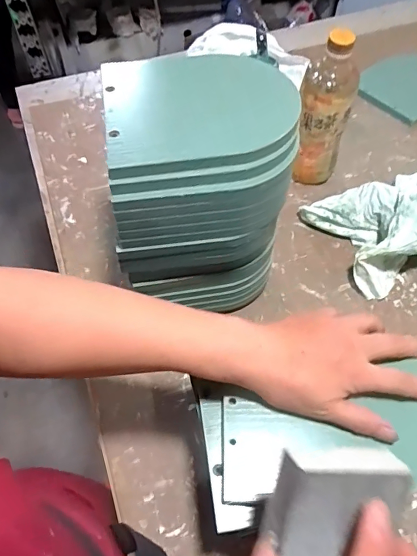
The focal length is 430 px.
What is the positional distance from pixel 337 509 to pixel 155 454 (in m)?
0.266

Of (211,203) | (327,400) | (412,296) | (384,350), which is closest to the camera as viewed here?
(327,400)

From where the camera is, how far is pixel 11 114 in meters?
2.521

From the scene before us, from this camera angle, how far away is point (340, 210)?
23.56 inches

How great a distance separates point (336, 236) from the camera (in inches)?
23.93

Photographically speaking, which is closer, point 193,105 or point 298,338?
point 298,338

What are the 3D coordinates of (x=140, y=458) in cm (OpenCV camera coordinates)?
(-7.1, 19.1, 43.9)

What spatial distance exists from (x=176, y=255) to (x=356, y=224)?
29.0 cm

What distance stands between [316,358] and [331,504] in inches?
4.73

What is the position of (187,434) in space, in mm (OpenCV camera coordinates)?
(-22, 172, 457)

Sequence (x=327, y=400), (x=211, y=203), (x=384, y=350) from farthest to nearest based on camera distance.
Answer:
1. (x=211, y=203)
2. (x=384, y=350)
3. (x=327, y=400)

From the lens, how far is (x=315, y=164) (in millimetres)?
642

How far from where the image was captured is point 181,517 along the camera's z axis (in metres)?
0.406

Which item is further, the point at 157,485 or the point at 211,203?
the point at 157,485

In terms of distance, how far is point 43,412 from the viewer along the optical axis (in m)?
1.404

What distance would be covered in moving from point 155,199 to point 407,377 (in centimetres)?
24.6

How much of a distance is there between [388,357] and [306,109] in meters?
0.357

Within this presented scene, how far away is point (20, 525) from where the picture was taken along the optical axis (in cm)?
21.9

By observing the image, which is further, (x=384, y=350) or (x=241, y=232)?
(x=241, y=232)

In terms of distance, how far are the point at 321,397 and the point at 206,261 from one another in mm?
190

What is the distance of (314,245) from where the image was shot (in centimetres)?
60.5

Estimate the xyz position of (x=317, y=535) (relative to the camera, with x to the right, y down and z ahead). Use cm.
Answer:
(5.8, 13.6, 21.7)

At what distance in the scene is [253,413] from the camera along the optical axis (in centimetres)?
33.1
